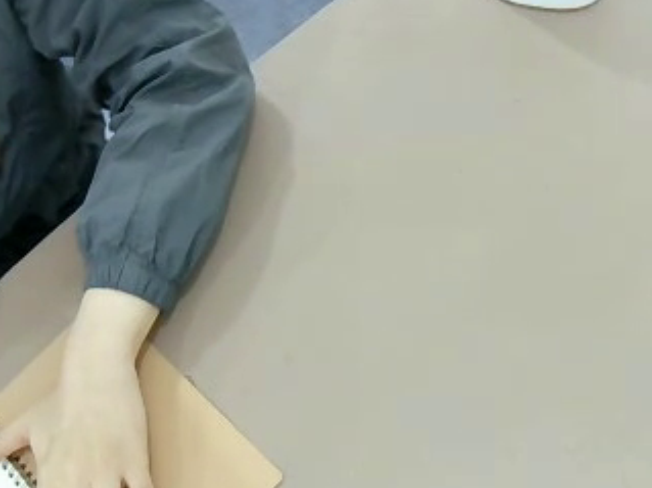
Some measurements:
Which is farther out, the surface at (554, 3) or the surface at (66, 460)?

the surface at (554, 3)

Quick one: the surface at (56, 440) or the surface at (180, 47), which is farther out from the camera?

the surface at (180, 47)

Depth reading at the surface at (591, 213)?

about 55.0 centimetres

Could you tell me how far apart the surface at (56, 440) and the surface at (180, 47) really are?

about 30.2 centimetres

Based on this photo, what's the distance between the surface at (591, 213) and the surface at (66, 460)?

about 42.7 centimetres

Calculate the distance from the surface at (422, 145) to the surface at (624, 145).

about 17.0 centimetres

